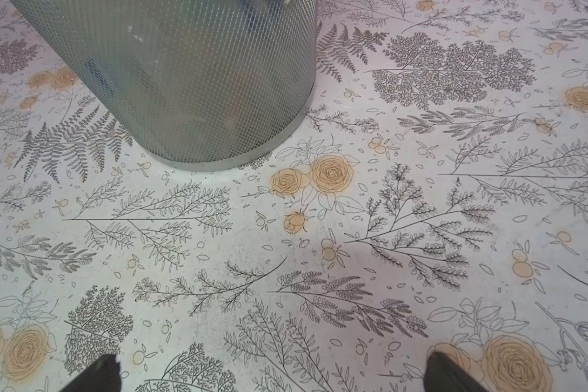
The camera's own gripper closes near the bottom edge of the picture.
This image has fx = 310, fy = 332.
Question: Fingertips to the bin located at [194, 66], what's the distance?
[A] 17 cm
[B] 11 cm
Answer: A

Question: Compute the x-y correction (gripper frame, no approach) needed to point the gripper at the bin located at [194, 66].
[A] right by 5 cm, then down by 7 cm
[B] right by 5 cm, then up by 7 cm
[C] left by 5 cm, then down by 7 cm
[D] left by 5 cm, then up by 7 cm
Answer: D

